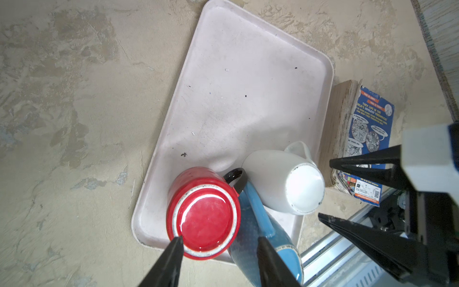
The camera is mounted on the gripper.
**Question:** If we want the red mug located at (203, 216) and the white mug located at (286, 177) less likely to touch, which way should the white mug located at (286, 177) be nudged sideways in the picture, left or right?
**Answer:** right

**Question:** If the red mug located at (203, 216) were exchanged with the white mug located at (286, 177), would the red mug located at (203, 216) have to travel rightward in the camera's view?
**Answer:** yes

